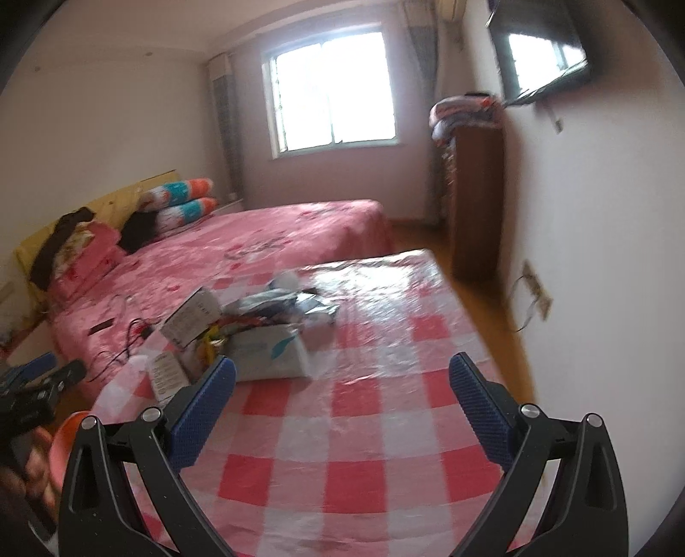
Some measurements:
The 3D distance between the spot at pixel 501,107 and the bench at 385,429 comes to 1.633 meters.
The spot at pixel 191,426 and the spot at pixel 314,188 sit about 2.929 meters from each other.
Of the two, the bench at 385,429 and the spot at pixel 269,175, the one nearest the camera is the bench at 385,429.
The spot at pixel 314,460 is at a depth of 0.219 meters.
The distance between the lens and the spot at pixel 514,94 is 0.686 meters.
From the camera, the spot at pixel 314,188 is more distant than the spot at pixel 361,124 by 0.395 meters.
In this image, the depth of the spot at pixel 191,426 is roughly 0.066 meters.
